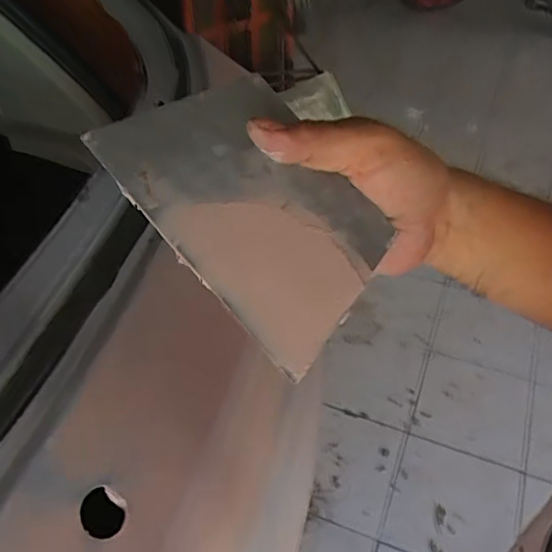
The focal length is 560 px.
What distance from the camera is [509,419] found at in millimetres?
1525

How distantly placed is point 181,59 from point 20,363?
17.62 inches

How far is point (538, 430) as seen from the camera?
148.8 centimetres

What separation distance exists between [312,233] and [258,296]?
0.143 ft

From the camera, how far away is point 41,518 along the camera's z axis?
0.935 feet

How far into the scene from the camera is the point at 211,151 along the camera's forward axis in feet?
0.897

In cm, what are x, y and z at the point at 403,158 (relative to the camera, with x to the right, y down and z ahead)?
(6.3, -5.8, 27.9)

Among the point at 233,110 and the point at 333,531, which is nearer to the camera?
the point at 233,110

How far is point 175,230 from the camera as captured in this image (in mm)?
257

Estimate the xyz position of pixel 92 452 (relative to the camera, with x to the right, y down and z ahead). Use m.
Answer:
(-0.103, 0.099, 0.317)

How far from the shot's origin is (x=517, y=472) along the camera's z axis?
141.9cm

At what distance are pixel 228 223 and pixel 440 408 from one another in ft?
4.671

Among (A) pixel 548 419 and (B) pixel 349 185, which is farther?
(A) pixel 548 419

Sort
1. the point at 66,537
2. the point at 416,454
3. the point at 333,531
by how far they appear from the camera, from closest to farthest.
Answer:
the point at 66,537
the point at 333,531
the point at 416,454

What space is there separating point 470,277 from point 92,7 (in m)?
0.423

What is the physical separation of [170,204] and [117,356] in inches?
5.23

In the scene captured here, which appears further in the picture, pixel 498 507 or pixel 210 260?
pixel 498 507

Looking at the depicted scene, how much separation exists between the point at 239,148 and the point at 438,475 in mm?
1345

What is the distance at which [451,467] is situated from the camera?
1.436 metres

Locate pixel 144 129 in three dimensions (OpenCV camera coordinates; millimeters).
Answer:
(-60, -67, 258)

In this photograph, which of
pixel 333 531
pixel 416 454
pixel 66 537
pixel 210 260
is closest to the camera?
pixel 210 260

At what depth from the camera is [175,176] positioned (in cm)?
26.4

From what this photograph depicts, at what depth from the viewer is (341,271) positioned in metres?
0.278
